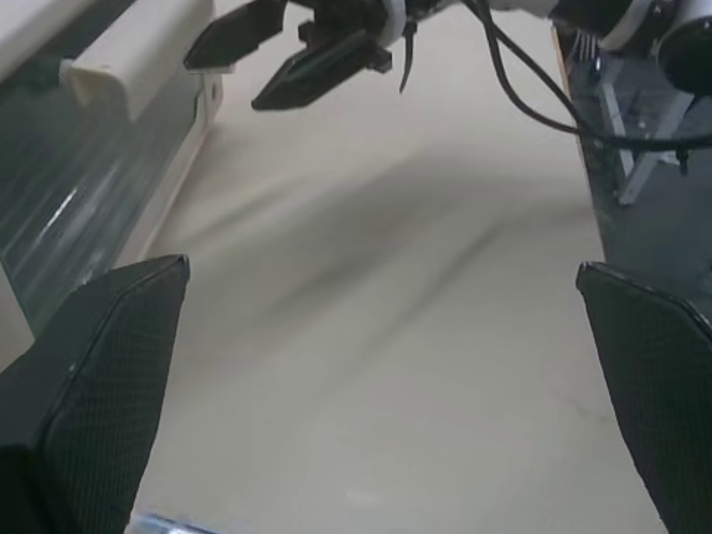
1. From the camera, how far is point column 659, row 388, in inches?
Close to 3.1in.
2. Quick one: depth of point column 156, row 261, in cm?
Approximately 9.4cm.
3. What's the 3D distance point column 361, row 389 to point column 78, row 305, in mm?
My estimate is 245mm.
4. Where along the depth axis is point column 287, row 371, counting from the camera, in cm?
It's about 31.4cm away.
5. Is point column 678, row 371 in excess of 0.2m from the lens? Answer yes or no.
No
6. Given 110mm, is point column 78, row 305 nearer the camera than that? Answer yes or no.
Yes
